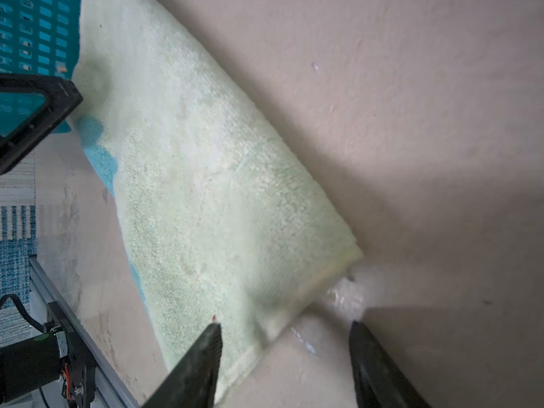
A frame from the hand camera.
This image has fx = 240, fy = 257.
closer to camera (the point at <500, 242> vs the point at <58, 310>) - The point at <500, 242>.
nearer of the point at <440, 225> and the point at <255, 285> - The point at <440, 225>.
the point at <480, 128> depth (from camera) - 2.7 in.
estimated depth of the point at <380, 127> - 3.4 in.
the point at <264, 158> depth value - 3.8 in.
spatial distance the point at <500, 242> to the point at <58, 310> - 21.6 in.
